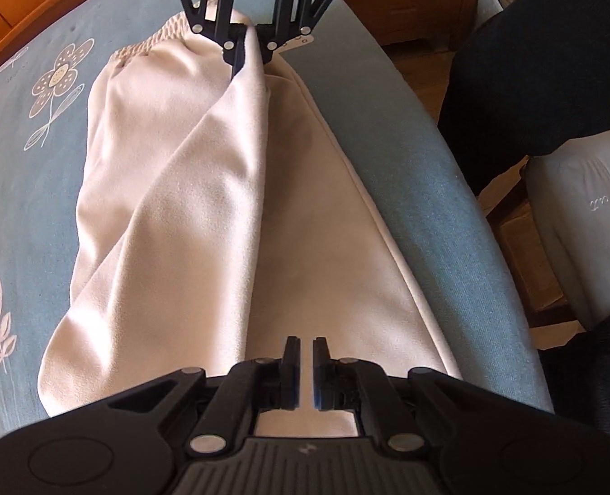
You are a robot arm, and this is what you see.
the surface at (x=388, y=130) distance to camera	10.6 inches
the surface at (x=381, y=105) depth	11.0 inches
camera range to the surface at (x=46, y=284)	10.8 inches
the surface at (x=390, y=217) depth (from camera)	9.7 inches
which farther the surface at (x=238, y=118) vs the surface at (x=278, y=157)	The surface at (x=278, y=157)
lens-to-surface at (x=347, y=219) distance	9.6 inches
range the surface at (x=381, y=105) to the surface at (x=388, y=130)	1.2 inches
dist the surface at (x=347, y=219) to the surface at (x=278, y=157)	2.9 inches
